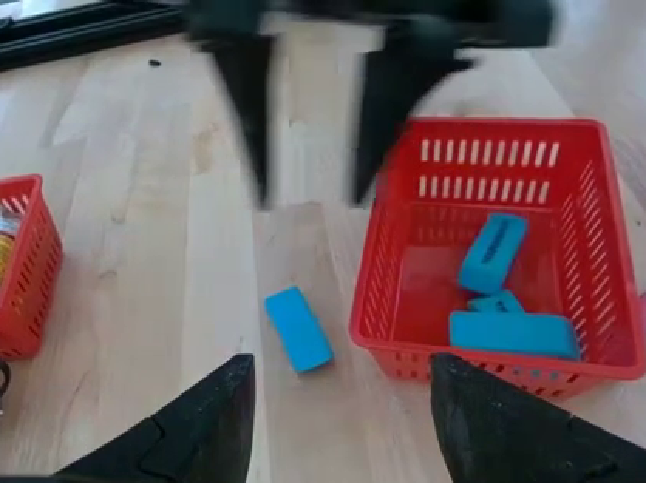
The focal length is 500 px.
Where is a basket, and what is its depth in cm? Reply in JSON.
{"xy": [527, 168], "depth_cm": 29.1}
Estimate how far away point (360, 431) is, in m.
0.245
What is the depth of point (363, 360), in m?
0.267
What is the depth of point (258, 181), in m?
0.215
